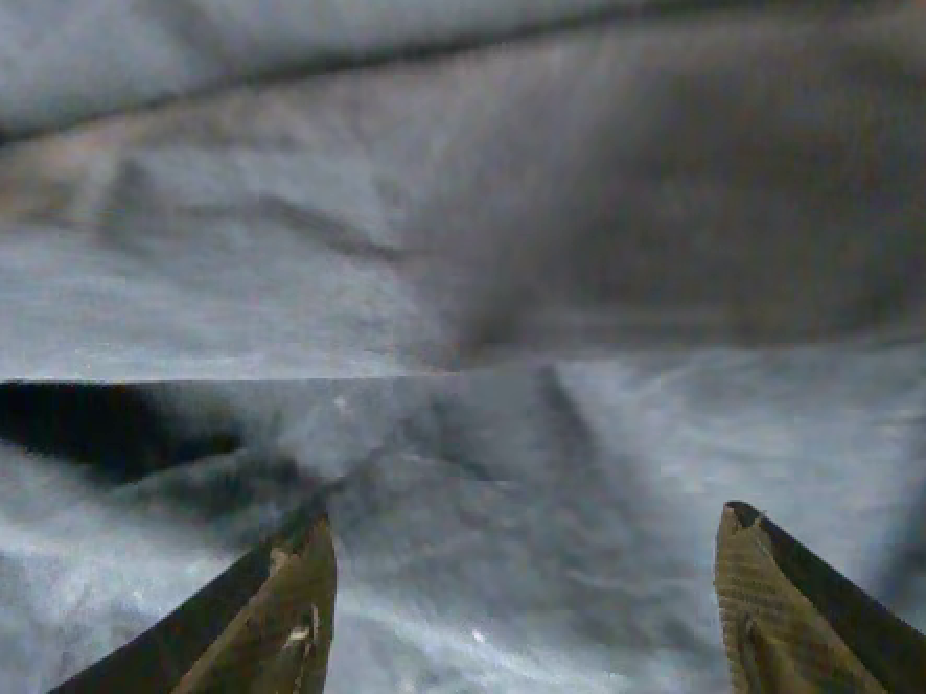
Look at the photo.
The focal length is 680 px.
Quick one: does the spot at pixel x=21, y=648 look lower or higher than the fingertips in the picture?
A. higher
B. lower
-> B. lower
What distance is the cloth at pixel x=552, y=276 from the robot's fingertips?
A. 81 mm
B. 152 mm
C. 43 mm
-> A. 81 mm
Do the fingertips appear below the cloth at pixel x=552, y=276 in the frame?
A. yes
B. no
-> A. yes
